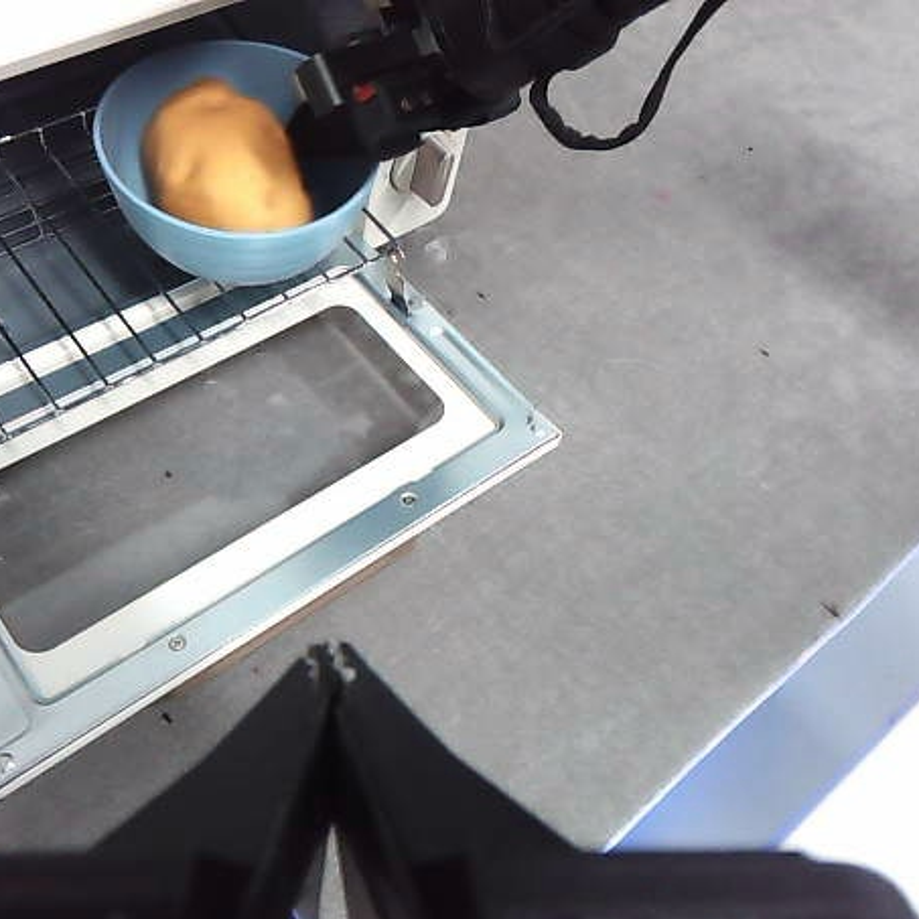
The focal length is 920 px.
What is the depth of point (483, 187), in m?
0.584
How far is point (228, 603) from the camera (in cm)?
38.1
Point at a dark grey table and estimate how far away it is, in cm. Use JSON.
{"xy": [680, 406], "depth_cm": 50.6}
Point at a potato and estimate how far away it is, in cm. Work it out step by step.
Location: (224, 155)
Edge pixels: (193, 84), (242, 232)
Span in the image = √((242 - 193)² + (232 - 84)²) = 156 px
True span ≈ 7.0 cm
Depth = focal length × true span / span in the image = 920 × 7.0 / 156 = 41.3 cm
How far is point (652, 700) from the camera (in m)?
0.416
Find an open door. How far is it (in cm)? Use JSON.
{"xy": [203, 498], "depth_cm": 45.2}
